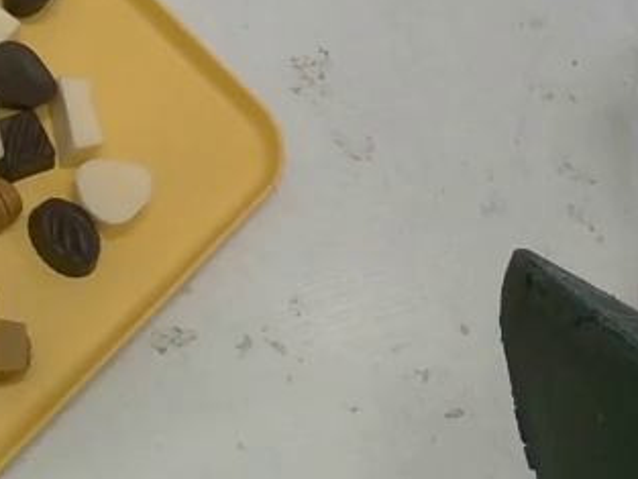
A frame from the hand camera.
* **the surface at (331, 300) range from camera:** 43.5 cm.
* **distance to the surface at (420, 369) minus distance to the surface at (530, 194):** -7.7 cm.
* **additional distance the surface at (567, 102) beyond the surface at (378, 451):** 14.6 cm.
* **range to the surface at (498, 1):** 57.1 cm.
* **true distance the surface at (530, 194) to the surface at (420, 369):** 13.9 cm.
